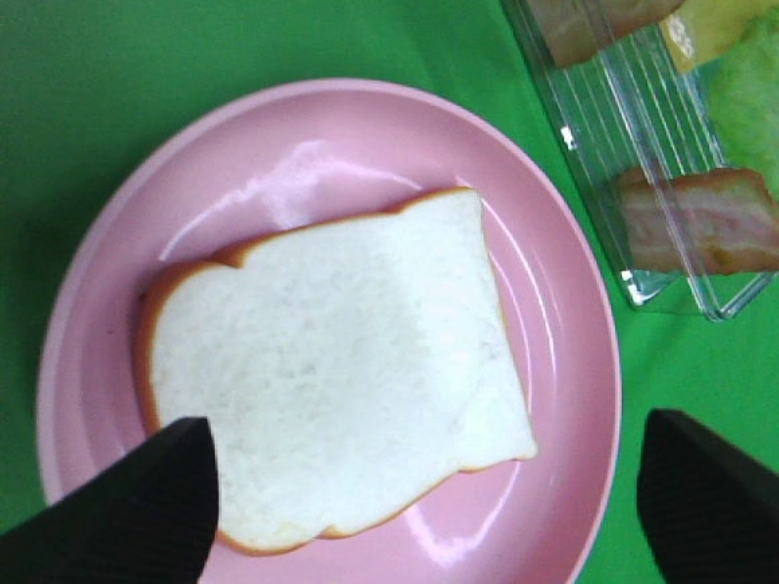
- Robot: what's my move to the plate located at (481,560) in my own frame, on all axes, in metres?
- 0.023 m right, 0.121 m down and 0.104 m forward
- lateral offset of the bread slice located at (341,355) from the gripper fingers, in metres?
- 0.027 m left
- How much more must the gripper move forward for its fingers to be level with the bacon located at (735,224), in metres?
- 0.147 m
